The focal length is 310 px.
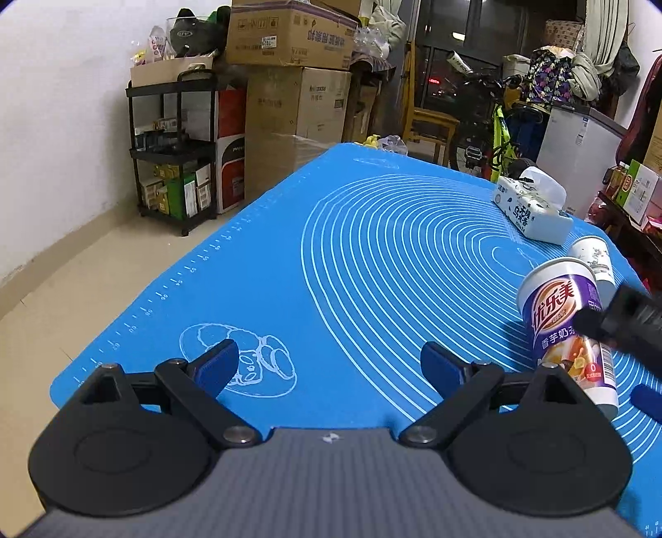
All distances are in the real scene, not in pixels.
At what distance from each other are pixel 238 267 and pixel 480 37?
10.939 feet

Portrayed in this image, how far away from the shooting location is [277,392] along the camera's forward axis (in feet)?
0.563

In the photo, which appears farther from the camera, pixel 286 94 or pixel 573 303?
pixel 286 94

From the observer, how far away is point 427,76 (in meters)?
2.544

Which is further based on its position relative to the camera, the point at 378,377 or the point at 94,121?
the point at 94,121

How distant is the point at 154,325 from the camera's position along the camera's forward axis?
194 mm

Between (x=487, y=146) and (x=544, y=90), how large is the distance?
0.901 meters

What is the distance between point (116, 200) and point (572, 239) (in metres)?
1.443

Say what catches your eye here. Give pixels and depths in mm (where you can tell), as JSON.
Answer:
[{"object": "tissue box", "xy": [531, 210], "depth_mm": 377}, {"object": "black shelf", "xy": [173, 148], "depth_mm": 918}, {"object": "blue mat", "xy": [372, 248], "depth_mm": 313}, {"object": "small white cup", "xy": [591, 260]}]

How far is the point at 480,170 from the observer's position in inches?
52.73

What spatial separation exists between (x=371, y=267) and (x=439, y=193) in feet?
0.876

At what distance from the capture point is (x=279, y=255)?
28.2 centimetres

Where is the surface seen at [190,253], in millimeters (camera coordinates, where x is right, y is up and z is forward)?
(-131, 16, 265)

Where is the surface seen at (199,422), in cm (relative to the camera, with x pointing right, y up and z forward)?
(-3.2, -3.7, 6.3)

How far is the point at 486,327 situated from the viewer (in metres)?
0.238

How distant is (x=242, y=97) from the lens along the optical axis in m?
1.000

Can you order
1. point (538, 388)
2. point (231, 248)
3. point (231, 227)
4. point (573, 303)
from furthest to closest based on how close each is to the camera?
1. point (231, 227)
2. point (231, 248)
3. point (573, 303)
4. point (538, 388)

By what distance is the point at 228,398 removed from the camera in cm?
16.3
